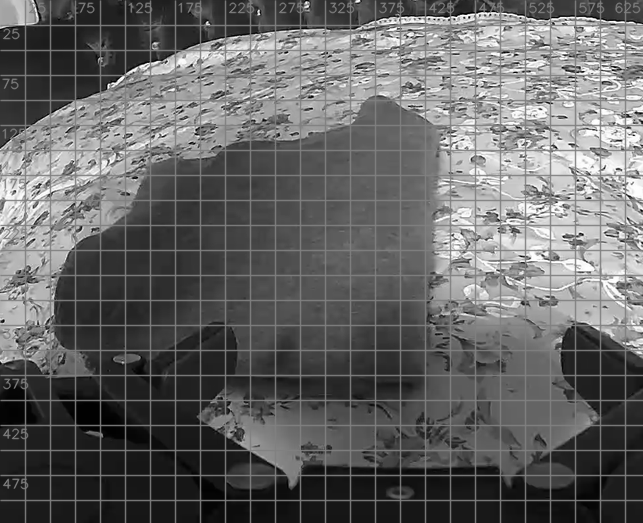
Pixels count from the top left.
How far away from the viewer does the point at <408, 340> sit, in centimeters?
21.5
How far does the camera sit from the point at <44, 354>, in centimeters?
28.8
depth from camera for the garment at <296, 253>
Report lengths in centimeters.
25.3
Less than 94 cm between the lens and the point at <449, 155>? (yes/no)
yes
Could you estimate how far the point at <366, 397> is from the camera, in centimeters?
21.6
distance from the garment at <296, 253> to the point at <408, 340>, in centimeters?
7.4
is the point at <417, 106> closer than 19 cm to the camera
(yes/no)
no
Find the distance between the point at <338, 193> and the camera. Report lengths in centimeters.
28.4
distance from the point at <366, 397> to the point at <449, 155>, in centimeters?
23.2
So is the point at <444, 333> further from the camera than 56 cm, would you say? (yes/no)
no
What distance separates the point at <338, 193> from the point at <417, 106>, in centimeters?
22.4
